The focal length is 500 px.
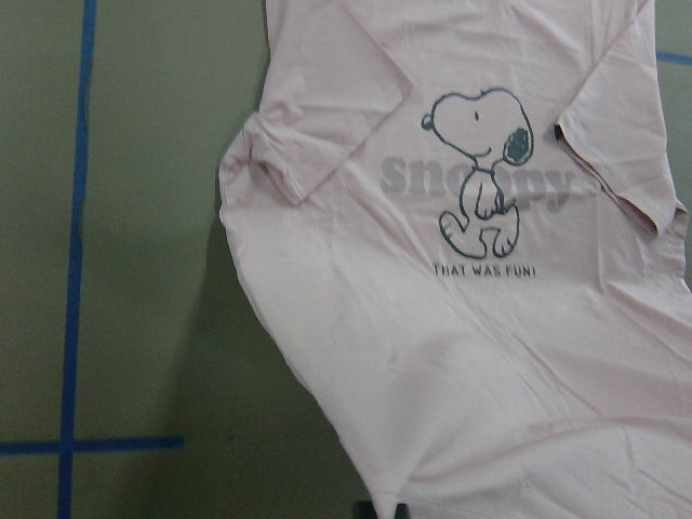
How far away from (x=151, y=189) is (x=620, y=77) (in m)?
0.500

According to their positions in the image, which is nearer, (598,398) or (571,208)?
(598,398)

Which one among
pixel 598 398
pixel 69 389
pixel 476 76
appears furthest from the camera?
pixel 476 76

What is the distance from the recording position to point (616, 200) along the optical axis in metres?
0.537

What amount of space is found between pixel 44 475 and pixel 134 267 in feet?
0.591

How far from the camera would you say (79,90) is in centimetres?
42.5

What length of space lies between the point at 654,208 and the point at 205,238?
18.66 inches

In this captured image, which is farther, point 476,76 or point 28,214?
point 476,76

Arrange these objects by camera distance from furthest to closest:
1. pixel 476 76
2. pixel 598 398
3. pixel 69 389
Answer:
1. pixel 476 76
2. pixel 598 398
3. pixel 69 389

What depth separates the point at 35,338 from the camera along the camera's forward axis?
40.7 cm

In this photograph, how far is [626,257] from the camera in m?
0.535

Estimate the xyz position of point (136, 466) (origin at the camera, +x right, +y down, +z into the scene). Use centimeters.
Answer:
(-17.5, 17.0, 41.9)

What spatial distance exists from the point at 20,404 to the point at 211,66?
327mm

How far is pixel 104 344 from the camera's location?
1.374ft

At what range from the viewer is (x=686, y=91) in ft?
1.867

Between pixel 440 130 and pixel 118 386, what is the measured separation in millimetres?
375

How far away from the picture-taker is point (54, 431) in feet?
1.333

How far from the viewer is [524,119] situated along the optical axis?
0.519 m

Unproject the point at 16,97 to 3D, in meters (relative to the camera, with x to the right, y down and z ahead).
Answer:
(-0.272, -0.136, 0.413)

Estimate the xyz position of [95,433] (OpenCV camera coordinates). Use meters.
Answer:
(-0.206, 0.140, 0.413)

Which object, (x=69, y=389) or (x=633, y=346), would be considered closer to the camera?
(x=69, y=389)

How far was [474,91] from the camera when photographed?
19.98 inches

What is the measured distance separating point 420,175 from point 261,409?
0.862 ft
